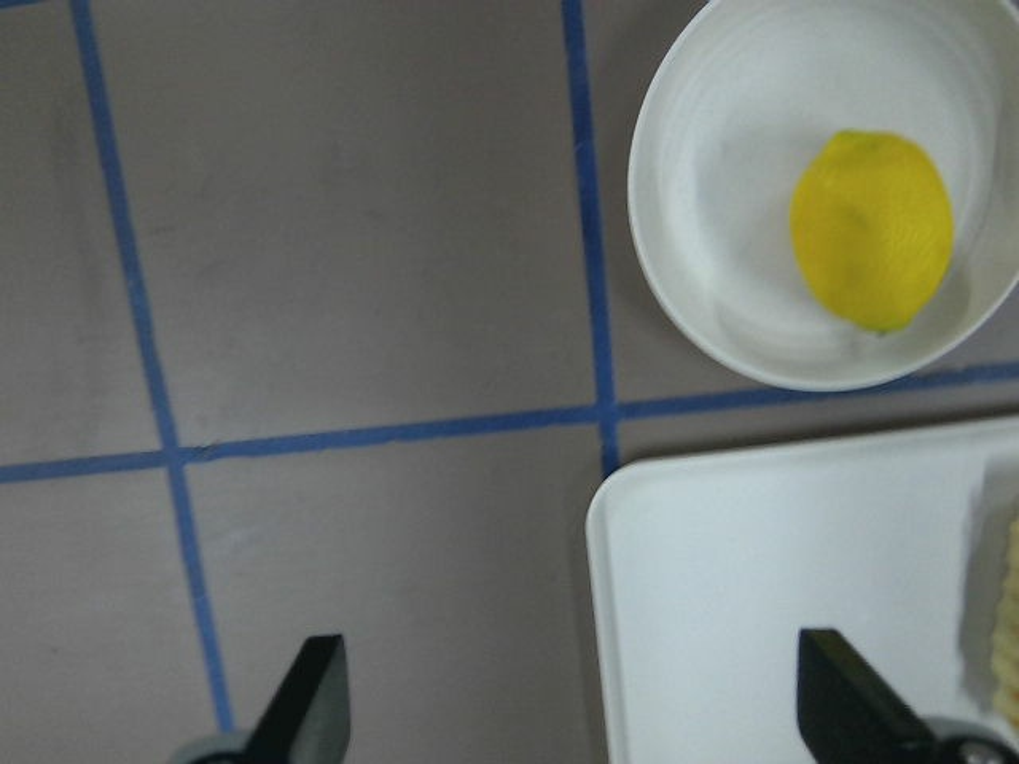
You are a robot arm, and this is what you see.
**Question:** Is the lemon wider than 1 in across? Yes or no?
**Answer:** yes

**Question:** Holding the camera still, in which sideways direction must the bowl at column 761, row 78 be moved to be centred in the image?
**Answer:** left

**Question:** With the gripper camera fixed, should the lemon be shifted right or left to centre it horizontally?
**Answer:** left

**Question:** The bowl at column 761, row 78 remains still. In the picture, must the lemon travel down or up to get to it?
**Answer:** up

